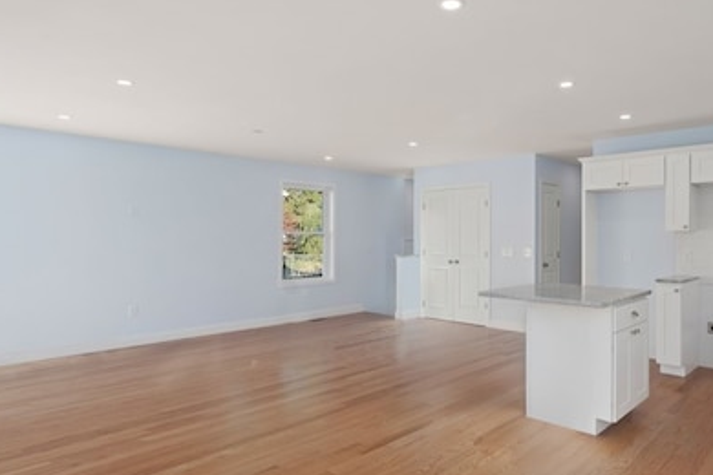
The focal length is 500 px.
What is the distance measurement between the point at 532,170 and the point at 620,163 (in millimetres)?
1817

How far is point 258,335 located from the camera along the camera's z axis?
733 cm

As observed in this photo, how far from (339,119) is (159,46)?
2.01 metres

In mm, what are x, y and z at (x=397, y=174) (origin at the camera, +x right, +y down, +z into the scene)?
(815, -1170, 9340)

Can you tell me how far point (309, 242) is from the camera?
869 cm

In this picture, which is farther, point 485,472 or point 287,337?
point 287,337

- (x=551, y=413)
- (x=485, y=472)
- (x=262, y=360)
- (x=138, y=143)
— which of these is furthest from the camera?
(x=138, y=143)

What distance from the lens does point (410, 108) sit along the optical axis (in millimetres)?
4512

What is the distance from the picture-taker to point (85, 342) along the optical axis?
21.5 ft

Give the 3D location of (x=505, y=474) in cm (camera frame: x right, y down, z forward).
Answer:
(85, 134, 276)

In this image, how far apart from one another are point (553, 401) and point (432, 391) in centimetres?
119

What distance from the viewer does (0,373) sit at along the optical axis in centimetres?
574

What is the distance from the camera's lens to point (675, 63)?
3.01 metres

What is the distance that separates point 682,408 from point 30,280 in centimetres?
660

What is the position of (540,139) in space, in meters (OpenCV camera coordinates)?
(2.21, -1.17, 5.73)

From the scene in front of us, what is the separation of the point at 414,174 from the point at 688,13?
21.2 ft

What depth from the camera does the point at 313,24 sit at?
9.28ft

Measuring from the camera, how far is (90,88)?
4.35 m

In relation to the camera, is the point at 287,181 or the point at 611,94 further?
the point at 287,181

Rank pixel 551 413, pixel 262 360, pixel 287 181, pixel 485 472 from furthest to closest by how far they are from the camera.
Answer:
pixel 287 181 → pixel 262 360 → pixel 551 413 → pixel 485 472

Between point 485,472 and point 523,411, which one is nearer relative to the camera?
point 485,472

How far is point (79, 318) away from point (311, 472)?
4.57 m

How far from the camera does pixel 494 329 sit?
6.97 metres
